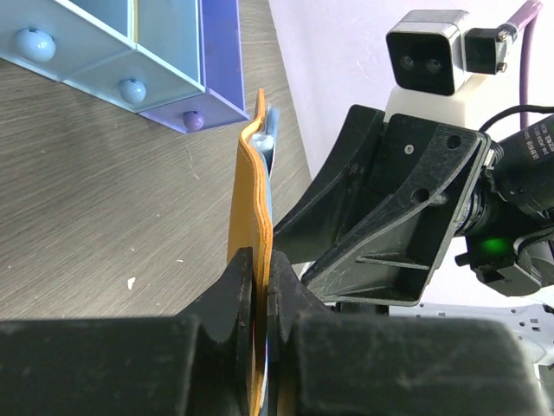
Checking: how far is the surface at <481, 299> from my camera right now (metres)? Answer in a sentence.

Its depth is about 0.765 meters.

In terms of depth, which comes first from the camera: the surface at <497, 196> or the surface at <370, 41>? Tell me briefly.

the surface at <497, 196>

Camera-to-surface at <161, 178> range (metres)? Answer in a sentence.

It's 0.351 meters away.

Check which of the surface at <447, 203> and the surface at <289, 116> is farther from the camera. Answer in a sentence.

The surface at <289, 116> is deeper.

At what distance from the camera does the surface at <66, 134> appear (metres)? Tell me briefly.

About 0.262 meters from the camera.

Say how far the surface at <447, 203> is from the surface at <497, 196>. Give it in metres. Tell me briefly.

About 0.087 meters.

